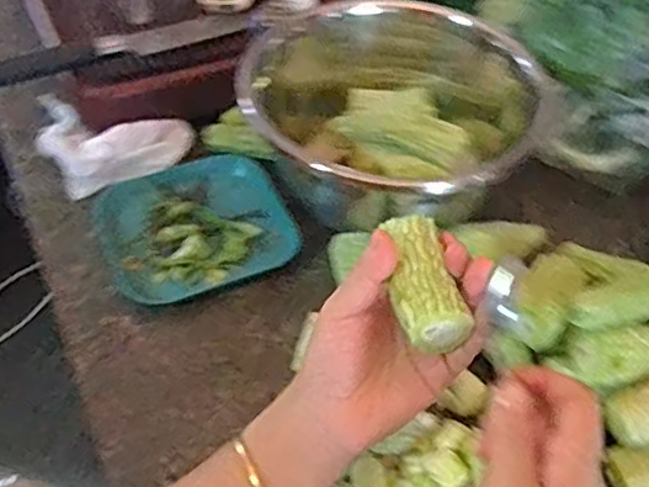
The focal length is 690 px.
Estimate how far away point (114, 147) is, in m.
0.64
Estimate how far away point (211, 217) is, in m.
0.59
